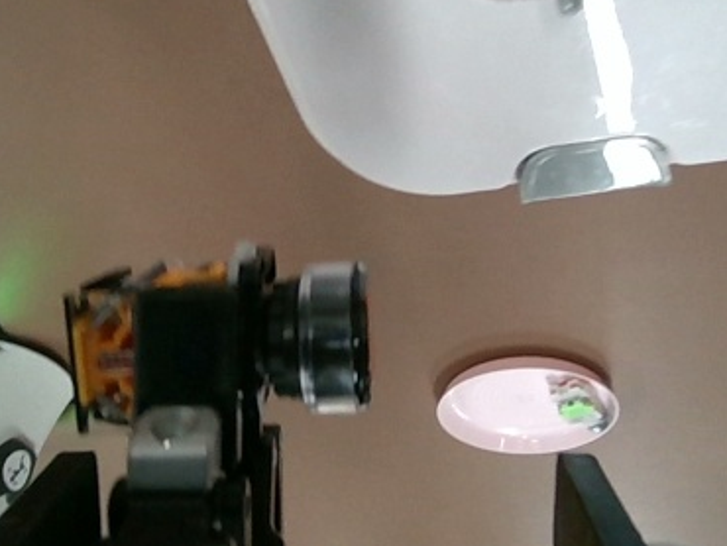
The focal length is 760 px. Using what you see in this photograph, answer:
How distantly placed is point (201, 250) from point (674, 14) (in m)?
0.459

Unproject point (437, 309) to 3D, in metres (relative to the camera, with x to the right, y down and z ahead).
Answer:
(0.066, 0.031, 0.681)

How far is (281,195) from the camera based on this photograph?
577 millimetres

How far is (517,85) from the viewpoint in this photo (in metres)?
0.290

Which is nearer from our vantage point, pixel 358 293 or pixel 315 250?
pixel 358 293

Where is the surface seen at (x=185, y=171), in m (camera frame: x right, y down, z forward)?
(-0.132, -0.076, 0.566)

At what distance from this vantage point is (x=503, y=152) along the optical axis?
0.318 metres

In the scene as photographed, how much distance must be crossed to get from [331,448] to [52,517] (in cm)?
81.1

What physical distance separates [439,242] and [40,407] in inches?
17.90

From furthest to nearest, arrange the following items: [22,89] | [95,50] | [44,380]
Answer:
[44,380] → [22,89] → [95,50]

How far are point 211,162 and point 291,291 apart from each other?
398 mm

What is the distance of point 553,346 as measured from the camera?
715 millimetres

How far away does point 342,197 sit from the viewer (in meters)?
0.574

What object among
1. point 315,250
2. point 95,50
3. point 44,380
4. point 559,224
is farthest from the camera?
point 44,380

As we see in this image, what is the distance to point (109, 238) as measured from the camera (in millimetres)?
637

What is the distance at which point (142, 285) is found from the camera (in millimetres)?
177

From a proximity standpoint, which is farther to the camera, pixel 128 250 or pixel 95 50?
pixel 128 250

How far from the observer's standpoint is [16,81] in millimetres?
508

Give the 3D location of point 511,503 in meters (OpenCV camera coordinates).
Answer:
(0.194, 0.299, 1.016)

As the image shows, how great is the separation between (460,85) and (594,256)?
1.154 ft

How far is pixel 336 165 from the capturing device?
1.799 ft

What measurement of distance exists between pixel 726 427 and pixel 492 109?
65.2cm

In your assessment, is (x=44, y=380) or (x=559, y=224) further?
(x=44, y=380)
